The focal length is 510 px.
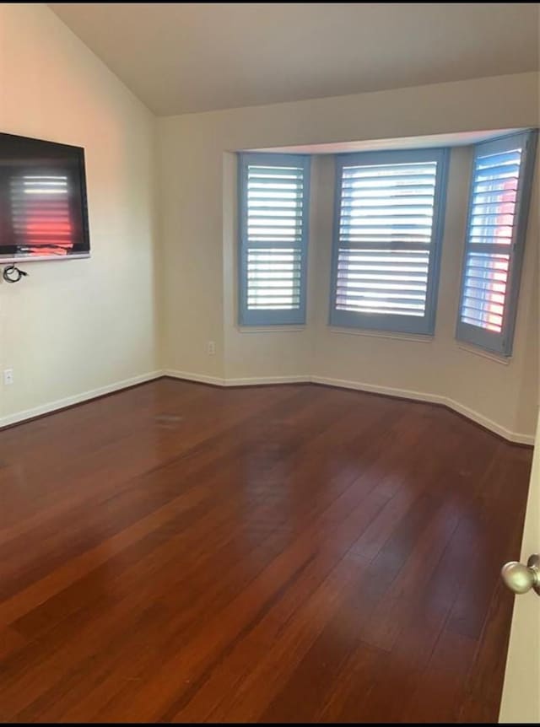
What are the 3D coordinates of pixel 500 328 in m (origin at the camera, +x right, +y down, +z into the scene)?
(1.72, -0.26, 3.79)

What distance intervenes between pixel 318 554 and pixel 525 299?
7.80 ft

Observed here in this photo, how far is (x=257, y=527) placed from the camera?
8.57ft

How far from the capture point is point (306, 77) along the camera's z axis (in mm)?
3605

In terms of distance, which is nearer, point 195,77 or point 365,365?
point 195,77

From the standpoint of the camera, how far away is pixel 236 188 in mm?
4633

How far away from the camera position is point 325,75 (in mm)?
3389

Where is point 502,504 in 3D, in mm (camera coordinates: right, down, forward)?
(1322, 804, 2900)

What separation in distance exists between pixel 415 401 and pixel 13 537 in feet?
11.1

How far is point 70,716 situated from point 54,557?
1724 mm

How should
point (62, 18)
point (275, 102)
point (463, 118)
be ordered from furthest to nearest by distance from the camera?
point (275, 102), point (463, 118), point (62, 18)

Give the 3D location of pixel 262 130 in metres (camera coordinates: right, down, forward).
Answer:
(-0.06, -1.97, 4.30)

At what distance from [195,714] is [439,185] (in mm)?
4065

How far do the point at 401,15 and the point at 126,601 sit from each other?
2.14 meters

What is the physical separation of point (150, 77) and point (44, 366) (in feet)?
8.08

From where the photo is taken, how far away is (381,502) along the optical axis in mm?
2875

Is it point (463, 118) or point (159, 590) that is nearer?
point (159, 590)

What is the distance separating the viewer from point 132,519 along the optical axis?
2656mm

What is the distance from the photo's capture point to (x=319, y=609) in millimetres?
2041

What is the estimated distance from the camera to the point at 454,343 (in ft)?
14.4

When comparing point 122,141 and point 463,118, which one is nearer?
point 463,118

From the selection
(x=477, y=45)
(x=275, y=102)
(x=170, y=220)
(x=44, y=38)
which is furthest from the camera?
(x=170, y=220)

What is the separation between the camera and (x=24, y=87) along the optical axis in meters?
3.57
